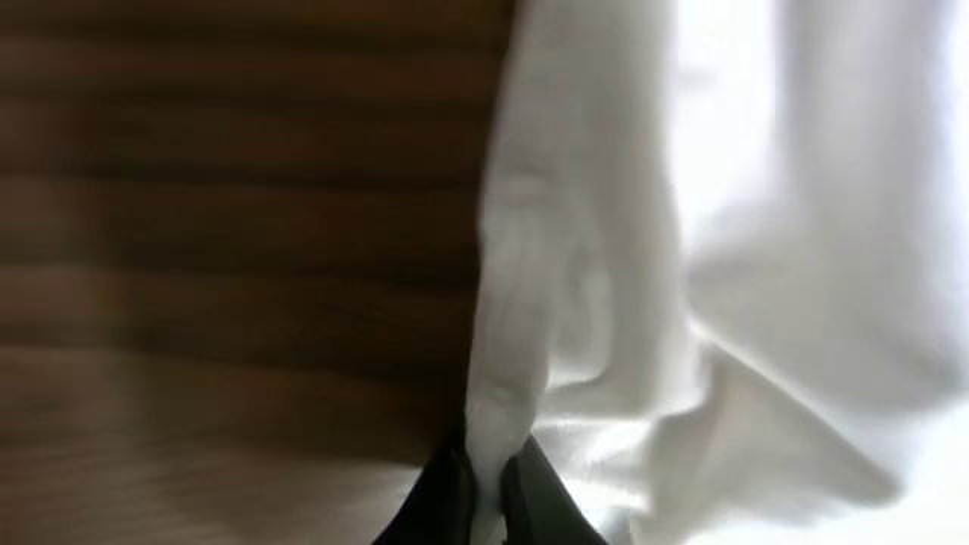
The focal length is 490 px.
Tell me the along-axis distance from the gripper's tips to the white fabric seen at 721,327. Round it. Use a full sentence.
Along where the gripper points, the separation between its tips and the white fabric seen at 721,327 is 0.02m.
